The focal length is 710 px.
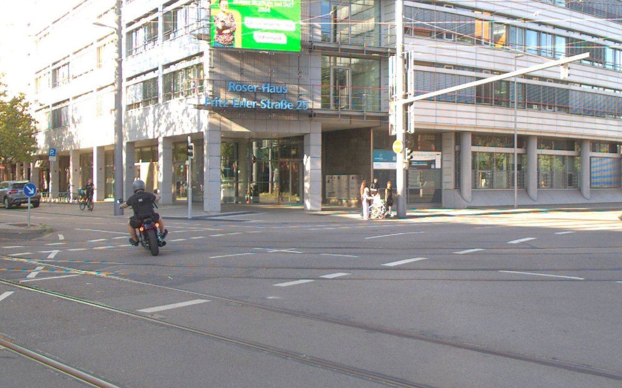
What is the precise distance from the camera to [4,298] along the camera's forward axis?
9046 mm

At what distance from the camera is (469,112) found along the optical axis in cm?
4042

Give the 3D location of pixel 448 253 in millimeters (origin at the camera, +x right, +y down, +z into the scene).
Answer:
(2806, 1167, 14521)

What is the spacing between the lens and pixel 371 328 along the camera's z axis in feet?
23.6

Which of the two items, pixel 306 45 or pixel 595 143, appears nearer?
pixel 306 45

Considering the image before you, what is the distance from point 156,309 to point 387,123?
103 ft

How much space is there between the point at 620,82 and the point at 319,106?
82.8ft

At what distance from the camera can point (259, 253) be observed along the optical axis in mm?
14556

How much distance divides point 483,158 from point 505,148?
1.59 metres

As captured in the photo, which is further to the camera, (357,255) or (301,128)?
(301,128)

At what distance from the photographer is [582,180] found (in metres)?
48.2

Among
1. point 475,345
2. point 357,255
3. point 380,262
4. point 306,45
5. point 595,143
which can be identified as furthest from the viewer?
point 595,143

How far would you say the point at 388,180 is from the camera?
3513 cm

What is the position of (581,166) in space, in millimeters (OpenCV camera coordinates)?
(18493, -1823, 48243)

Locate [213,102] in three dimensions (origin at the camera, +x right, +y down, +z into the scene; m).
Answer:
(-4.66, -4.17, 34.31)

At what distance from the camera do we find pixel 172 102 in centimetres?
3918

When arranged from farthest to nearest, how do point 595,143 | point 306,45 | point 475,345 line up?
point 595,143 > point 306,45 > point 475,345

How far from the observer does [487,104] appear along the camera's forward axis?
4118 cm

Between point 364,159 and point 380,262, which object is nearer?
point 380,262

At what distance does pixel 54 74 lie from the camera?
198 ft

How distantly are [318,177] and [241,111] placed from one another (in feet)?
17.0

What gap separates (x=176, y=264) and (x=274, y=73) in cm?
2449

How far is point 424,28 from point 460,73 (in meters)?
3.45
